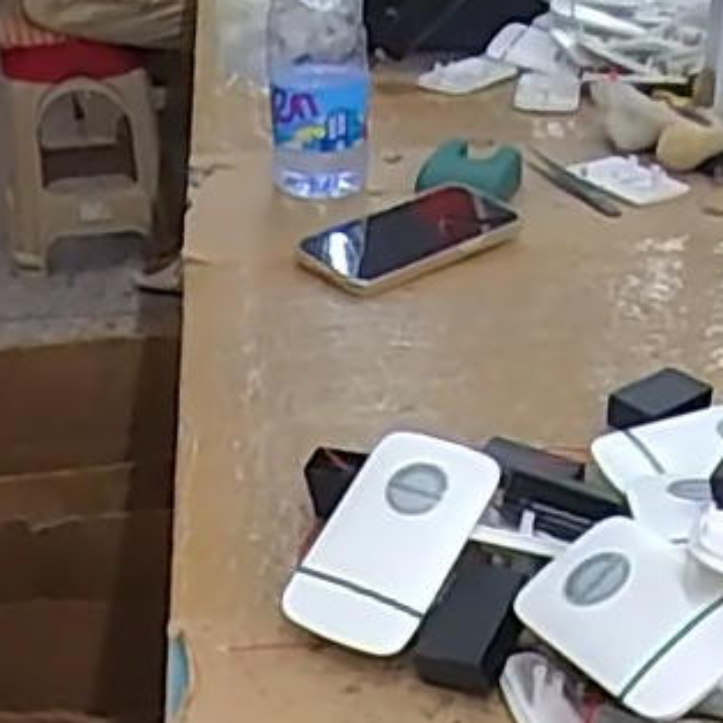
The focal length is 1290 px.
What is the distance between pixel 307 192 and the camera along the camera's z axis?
0.951m

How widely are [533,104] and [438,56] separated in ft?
0.401

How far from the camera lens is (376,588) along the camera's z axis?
49.8 cm

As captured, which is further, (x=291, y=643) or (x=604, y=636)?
(x=291, y=643)

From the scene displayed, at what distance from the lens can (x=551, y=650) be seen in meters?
0.451

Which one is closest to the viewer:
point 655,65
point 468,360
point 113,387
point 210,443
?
point 210,443

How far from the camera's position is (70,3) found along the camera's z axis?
2.468 m

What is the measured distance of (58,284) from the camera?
2.677m

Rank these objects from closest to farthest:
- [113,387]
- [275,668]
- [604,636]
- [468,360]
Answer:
[604,636], [275,668], [468,360], [113,387]

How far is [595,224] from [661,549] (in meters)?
0.469

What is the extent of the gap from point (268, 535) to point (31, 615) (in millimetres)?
808

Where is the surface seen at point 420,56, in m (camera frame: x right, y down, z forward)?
(0.057, -0.296, 1.252)

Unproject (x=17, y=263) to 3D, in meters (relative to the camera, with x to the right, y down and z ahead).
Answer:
(-0.719, -0.204, 2.711)

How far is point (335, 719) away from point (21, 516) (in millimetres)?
856

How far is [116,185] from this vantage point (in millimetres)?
2717

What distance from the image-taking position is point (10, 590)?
4.272 feet

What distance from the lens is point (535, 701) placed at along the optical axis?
465 millimetres

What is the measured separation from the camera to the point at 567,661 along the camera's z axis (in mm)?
440

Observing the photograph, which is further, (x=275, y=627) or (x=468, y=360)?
(x=468, y=360)

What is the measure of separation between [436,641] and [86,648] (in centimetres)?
89.3

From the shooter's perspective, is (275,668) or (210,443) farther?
(210,443)

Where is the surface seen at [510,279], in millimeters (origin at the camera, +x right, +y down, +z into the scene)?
(95, -52, 824)
